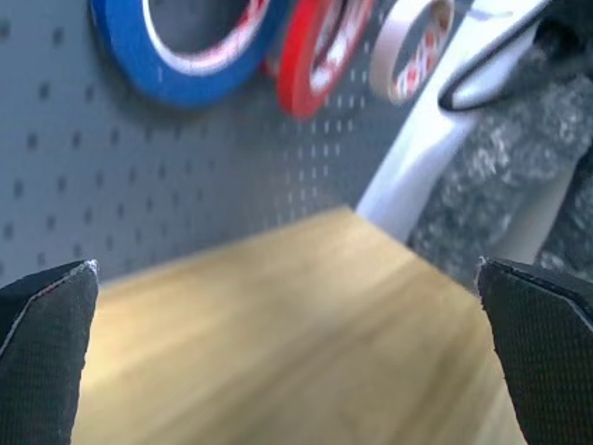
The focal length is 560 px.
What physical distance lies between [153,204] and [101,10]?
150 millimetres

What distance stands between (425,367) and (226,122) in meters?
0.254

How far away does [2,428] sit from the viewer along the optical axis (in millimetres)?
62

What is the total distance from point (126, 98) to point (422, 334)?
338mm

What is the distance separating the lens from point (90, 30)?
0.227 meters

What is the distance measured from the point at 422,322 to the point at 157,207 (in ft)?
0.916

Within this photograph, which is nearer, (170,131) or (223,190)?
(170,131)

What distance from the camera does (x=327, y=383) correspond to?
1.266 ft

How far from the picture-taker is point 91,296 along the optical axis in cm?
10.1

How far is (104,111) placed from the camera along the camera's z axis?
0.261 metres

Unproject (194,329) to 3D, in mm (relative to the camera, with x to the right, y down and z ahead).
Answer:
(-69, 72, 368)

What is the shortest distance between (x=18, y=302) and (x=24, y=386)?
12 millimetres

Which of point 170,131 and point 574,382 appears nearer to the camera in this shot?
point 574,382

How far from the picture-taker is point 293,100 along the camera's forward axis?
0.319 m

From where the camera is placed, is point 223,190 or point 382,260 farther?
point 382,260

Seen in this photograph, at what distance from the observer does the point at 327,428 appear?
1.152 feet

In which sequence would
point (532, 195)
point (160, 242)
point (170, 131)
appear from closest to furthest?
point (170, 131) → point (160, 242) → point (532, 195)

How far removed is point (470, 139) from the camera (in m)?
1.049

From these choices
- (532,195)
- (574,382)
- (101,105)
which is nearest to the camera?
(574,382)

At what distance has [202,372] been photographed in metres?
0.340

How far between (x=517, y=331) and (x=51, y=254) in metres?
0.258

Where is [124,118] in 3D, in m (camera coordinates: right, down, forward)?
(-0.088, -0.053, 0.275)

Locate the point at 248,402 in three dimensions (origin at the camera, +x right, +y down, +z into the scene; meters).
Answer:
(-0.030, 0.111, 0.338)
